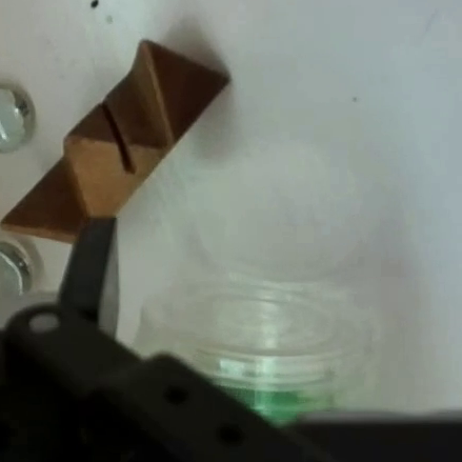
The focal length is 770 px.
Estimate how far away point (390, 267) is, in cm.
19.1
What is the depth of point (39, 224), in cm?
19.3
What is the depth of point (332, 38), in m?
0.179
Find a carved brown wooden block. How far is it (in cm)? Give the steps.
Location: (134, 126)
Edge pixels: (43, 237), (188, 59)
Size in pixels = √((188 − 43)² + (237 − 59)²) = 230 px
Actual size ≈ 5.7 cm
Distance from the camera = focal length × actual size ÷ size in pixels = 770 × 5.7 ÷ 230 = 19.1 cm
